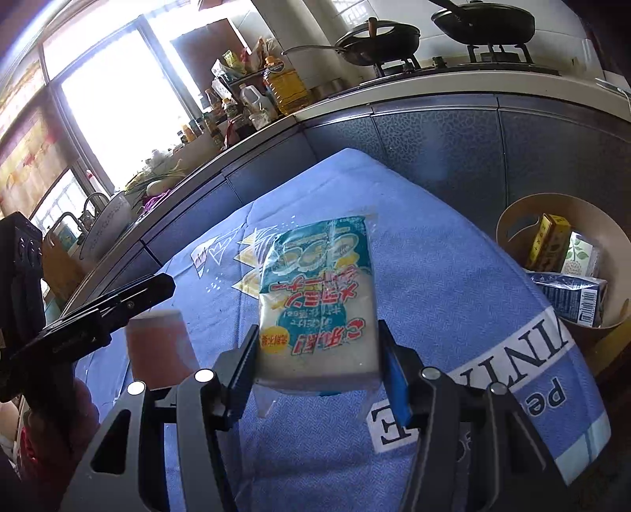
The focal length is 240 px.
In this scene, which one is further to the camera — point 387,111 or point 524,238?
point 387,111

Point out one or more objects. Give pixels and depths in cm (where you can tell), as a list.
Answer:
- green-and-white carton [580, 256]
- blue carton [572, 294]
- packet [316, 284]: 11.9 cm
- yellow box [550, 240]
- blue cloth [454, 276]: 16.9 cm
- bin [513, 221]: 23.5 cm

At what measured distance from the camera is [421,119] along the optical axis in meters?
0.48

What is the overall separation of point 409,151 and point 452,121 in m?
0.18

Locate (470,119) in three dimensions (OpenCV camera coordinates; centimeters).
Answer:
(33.3, -32.5, 37.6)

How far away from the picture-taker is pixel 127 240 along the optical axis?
0.64 meters

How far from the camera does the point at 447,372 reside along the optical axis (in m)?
0.13

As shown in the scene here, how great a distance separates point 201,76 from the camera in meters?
0.97

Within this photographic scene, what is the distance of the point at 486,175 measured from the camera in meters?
0.44

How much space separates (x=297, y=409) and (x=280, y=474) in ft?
0.18

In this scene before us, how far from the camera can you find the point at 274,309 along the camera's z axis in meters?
0.12

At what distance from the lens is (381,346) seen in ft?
0.32

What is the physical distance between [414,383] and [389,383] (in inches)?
0.64

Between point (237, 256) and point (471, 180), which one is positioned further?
point (471, 180)

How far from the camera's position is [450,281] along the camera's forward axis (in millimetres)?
169

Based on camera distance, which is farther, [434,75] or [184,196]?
[184,196]

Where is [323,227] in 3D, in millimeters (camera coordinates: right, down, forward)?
(3, -24, 141)

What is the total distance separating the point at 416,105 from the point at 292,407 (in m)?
0.64
